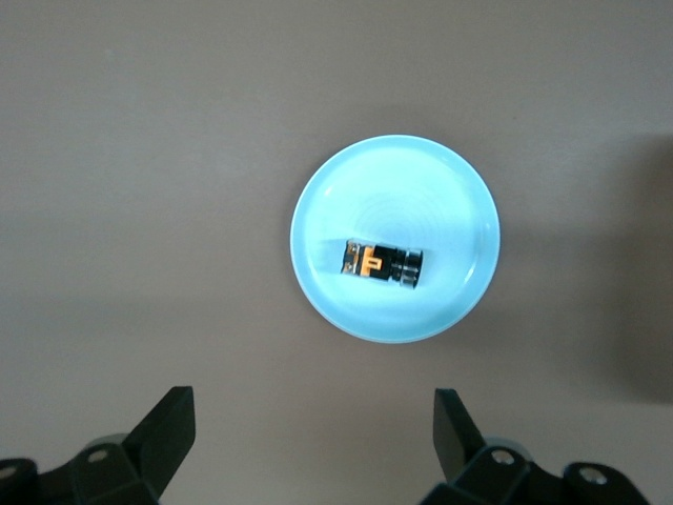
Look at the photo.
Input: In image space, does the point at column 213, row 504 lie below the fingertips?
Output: yes
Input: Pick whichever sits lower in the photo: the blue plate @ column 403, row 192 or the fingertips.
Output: the fingertips
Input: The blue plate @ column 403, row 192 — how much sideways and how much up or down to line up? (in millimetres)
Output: right: 67; up: 102
